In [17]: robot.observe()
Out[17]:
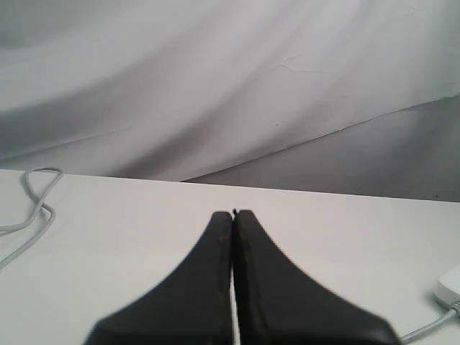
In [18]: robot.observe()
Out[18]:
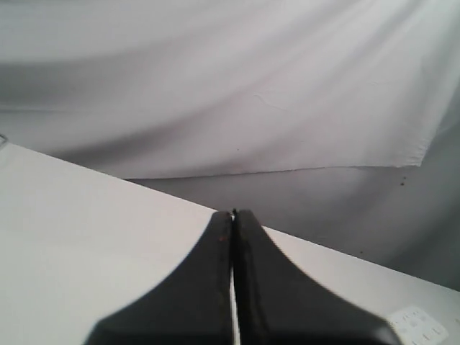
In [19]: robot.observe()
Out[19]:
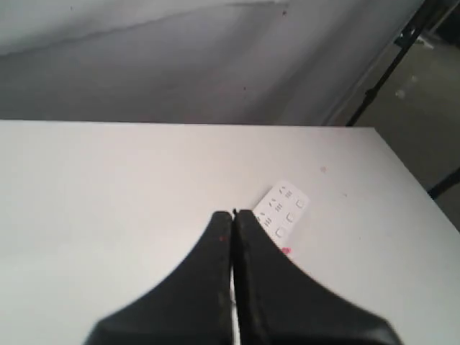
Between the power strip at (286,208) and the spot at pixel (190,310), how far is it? 0.608m
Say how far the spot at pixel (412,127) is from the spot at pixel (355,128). 1.823m
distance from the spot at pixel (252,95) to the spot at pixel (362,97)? 0.569m
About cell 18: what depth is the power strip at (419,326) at 0.624m
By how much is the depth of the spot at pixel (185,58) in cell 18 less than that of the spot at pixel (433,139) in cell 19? 1.468m
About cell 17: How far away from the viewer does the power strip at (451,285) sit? 0.474m
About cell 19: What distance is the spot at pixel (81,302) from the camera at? 0.450m
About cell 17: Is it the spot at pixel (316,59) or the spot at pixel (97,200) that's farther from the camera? the spot at pixel (316,59)
